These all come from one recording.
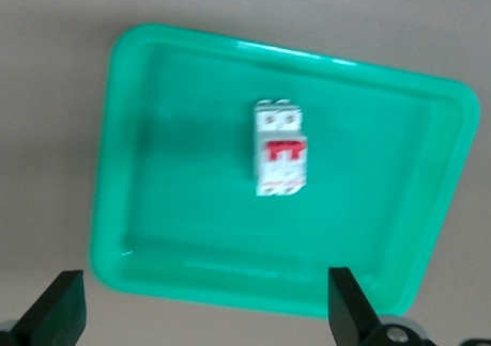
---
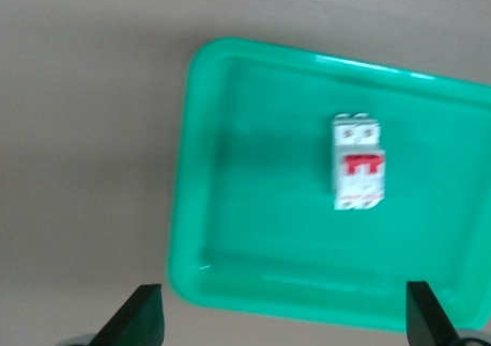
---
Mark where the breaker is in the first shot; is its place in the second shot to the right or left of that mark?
right
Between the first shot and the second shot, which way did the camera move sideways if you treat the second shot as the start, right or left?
right
